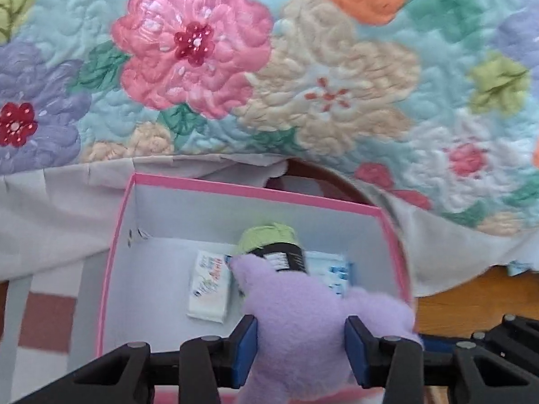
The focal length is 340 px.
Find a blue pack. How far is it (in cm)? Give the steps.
Position in the image: (337, 273)
Edge pixels: (306, 250), (350, 282)
Size in pixels = √((350 − 306)² + (282 − 250)²) = 54 px
True size ≈ 7.2 cm
Depth = focal length × true size / size in pixels = 340 × 7.2 / 54 = 45.3 cm
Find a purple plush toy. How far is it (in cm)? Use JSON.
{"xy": [296, 323], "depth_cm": 14.7}
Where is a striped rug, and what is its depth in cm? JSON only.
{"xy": [46, 318], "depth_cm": 29.2}
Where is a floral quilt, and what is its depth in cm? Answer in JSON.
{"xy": [319, 78], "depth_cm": 26.6}
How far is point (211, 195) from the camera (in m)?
0.344
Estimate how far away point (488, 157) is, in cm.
30.8
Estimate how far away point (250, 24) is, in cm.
23.4
